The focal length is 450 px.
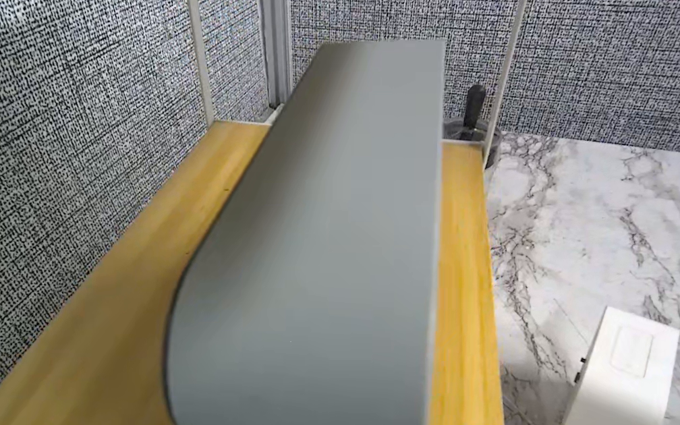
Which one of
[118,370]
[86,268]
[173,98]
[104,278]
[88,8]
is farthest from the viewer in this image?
[173,98]

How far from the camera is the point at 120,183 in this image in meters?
0.485

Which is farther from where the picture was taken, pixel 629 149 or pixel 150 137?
pixel 629 149

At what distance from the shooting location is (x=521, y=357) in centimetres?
39.1

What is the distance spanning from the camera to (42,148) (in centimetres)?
38.0

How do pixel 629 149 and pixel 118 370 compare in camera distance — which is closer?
pixel 118 370

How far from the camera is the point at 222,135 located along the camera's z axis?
0.315 metres

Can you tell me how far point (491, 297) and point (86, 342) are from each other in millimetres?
182

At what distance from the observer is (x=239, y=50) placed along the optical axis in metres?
0.713

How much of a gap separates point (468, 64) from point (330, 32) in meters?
0.219

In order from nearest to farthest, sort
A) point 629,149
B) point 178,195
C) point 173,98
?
1. point 178,195
2. point 173,98
3. point 629,149

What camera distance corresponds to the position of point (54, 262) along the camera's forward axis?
40.4cm

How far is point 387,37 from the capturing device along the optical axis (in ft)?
2.477

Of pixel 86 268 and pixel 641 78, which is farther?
pixel 641 78

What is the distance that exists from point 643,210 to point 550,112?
0.232 metres

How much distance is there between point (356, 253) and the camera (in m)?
0.082

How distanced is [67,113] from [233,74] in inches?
13.06

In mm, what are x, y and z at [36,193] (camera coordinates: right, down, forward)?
(-274, -16, 378)

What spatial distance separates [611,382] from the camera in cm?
27.6

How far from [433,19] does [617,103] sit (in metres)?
0.285

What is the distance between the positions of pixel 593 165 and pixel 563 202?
0.102 metres

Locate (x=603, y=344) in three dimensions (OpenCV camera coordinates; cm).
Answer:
(16.1, 7.9, 29.9)

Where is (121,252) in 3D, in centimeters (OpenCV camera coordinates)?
(-11.1, 1.9, 21.6)
